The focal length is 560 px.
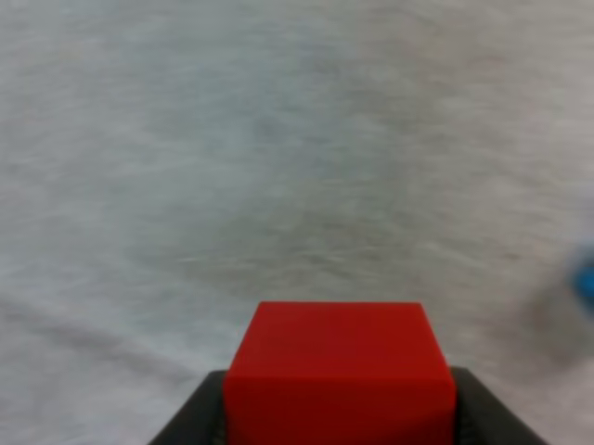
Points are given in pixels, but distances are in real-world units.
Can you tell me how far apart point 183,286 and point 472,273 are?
12.9cm

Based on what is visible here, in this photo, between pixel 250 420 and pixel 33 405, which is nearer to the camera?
pixel 250 420

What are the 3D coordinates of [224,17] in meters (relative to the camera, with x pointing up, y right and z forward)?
(0.088, -0.033, 0.233)

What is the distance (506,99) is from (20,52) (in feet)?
0.665

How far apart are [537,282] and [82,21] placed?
22.6 cm

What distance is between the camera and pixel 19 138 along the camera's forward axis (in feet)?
0.751

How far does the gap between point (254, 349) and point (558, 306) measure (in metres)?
0.208

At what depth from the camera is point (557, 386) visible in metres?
0.269

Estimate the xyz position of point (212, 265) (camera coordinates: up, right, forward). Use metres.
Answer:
(-0.015, -0.039, 0.243)

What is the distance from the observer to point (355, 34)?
9.42 inches

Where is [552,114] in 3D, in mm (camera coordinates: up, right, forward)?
(52, 111, 253)

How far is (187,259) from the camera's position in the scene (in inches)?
9.51

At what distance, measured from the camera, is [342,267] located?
0.250 meters

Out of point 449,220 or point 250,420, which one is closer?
point 250,420

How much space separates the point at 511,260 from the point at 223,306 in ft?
0.432

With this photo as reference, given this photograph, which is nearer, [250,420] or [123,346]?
[250,420]

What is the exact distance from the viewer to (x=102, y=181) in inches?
9.22

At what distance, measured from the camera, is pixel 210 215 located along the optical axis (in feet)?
0.790

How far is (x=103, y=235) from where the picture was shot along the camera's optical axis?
237 millimetres

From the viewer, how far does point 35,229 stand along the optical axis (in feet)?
0.766

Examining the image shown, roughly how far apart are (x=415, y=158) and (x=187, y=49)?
0.349 ft
